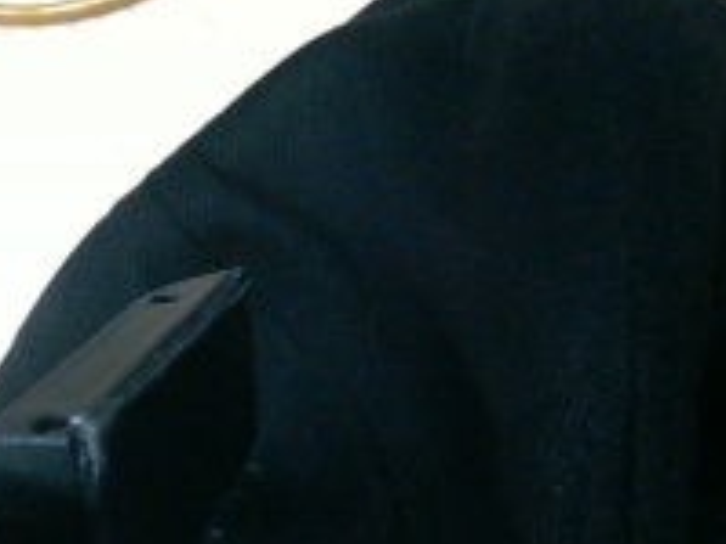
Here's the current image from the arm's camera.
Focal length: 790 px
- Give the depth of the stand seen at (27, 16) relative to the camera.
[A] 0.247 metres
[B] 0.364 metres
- [A]
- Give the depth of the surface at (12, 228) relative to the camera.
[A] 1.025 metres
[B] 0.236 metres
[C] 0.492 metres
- [B]
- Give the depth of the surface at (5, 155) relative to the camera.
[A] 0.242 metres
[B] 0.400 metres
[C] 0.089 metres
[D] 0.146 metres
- [A]
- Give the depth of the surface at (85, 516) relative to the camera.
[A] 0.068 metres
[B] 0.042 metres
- [A]
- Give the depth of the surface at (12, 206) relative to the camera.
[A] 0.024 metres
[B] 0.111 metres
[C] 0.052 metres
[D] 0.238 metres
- [D]
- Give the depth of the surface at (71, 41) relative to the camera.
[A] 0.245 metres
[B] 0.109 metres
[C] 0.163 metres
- [A]
